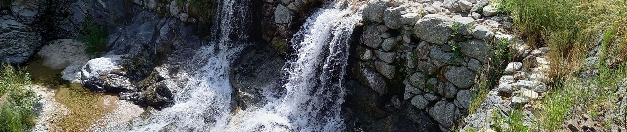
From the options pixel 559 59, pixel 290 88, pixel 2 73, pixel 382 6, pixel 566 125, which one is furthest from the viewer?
pixel 2 73

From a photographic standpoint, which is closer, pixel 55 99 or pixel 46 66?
pixel 55 99

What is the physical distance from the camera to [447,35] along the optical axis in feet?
14.6

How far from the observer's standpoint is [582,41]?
146 inches

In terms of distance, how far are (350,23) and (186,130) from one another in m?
2.85

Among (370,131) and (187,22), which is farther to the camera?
(187,22)

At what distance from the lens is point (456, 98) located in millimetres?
4401

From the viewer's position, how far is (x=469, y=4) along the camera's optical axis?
190 inches

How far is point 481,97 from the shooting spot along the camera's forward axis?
3.90 m

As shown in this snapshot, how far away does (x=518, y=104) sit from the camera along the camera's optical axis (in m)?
3.41

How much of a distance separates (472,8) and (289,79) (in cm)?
264

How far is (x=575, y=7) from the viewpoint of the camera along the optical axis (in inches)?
157

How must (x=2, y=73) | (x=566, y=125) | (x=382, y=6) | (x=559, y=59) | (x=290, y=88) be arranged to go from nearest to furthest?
(x=566, y=125), (x=559, y=59), (x=382, y=6), (x=290, y=88), (x=2, y=73)

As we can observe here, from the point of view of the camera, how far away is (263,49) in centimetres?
696

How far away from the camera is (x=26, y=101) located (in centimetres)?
612

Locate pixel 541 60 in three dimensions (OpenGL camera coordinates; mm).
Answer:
(2050, 47, -3848)

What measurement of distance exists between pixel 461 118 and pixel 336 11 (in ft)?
8.32

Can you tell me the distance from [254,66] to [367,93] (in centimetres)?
218

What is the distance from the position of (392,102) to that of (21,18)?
299 inches

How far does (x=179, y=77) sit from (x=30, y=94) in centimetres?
232

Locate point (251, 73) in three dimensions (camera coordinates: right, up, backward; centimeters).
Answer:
(-100, -12, -661)

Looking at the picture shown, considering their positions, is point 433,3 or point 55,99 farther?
point 55,99

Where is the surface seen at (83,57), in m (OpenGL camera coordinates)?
(-4.58, 0.17, -8.07)
